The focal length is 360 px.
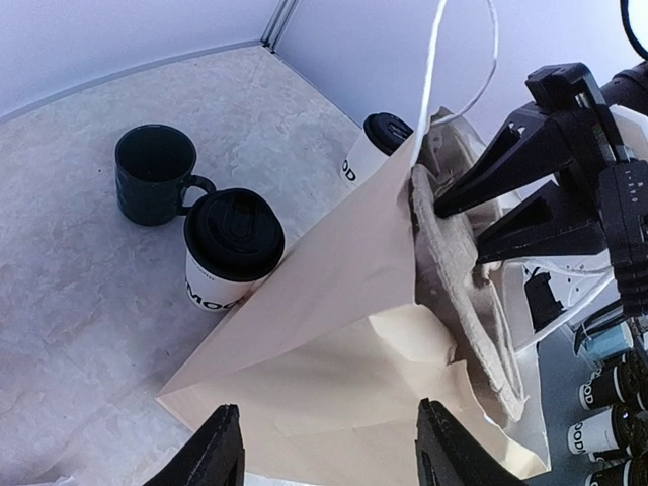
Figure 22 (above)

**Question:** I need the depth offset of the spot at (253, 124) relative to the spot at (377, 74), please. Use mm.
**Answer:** -135 millimetres

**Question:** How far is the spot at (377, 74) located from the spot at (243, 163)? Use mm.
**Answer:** 381 millimetres

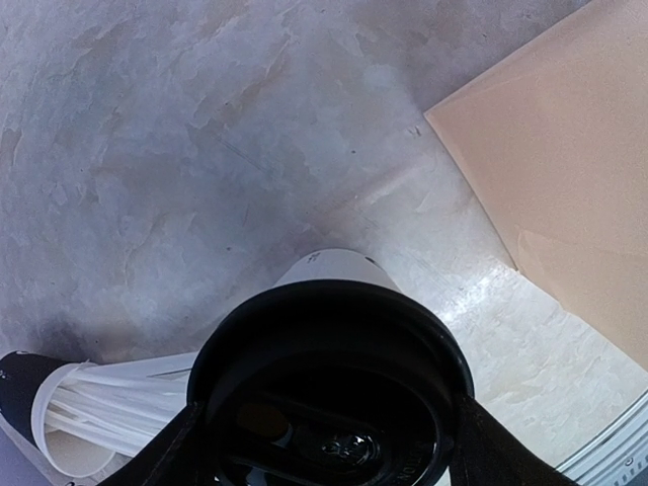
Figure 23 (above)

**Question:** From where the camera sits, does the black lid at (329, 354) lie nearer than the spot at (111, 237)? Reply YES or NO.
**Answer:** YES

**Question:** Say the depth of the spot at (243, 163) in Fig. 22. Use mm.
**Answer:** 501 millimetres

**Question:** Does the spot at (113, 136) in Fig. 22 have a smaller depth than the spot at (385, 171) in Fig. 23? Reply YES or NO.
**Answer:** NO

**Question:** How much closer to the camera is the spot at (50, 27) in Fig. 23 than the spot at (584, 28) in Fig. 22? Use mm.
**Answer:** 238 millimetres

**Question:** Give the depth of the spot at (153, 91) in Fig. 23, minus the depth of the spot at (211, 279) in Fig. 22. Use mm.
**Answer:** -110 millimetres

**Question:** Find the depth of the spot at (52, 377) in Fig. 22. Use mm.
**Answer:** 252 millimetres

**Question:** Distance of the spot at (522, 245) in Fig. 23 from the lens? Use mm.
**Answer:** 173 millimetres

